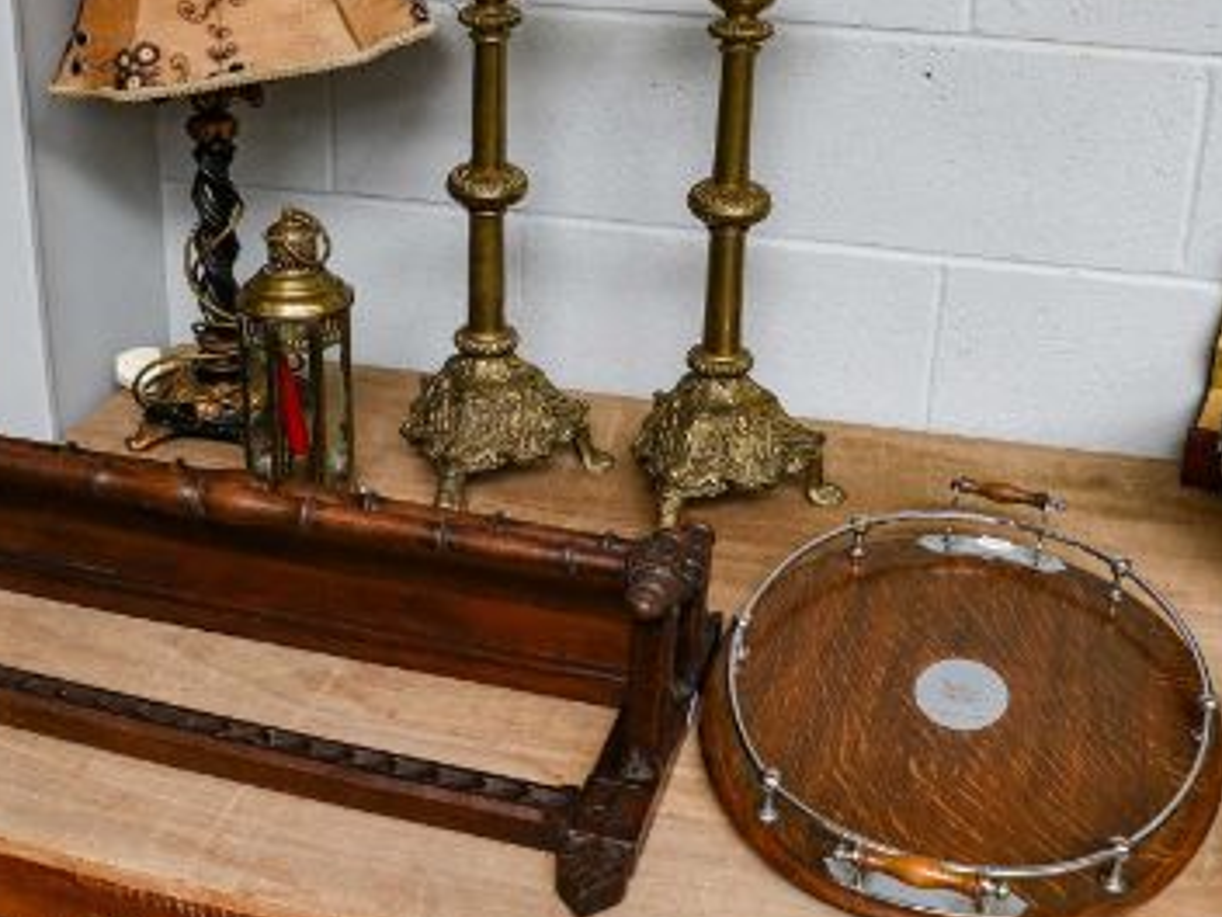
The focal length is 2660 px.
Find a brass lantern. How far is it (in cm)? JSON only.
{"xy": [296, 359], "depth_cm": 234.1}
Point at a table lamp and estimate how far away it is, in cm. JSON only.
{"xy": [223, 5], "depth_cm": 237.3}
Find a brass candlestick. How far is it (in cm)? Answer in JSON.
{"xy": [716, 380], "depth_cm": 243.5}
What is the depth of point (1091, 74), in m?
2.498
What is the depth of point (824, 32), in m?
2.550
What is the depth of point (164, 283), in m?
2.842
